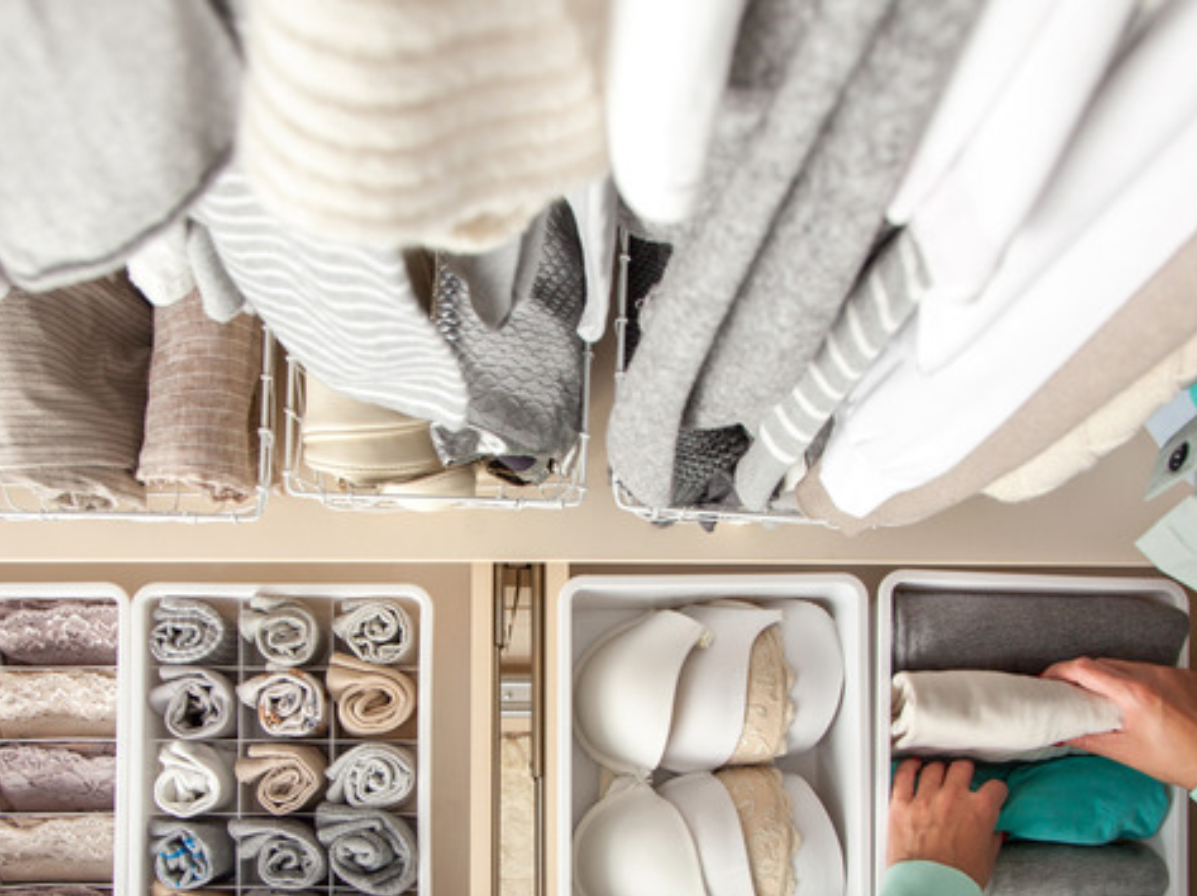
In the actual world, the rolled towel near x=993, y=715 is how far from the bra cup near x=644, y=871, in cm?

30.0 cm

Distance from the spot at pixel x=727, y=849 to the white drawer organizer bin near x=816, y=768, in cm?

15.2 cm

What's farther from the viewpoint: the white drawer organizer bin near x=816, y=768 or the rolled towel near x=993, y=715?

the white drawer organizer bin

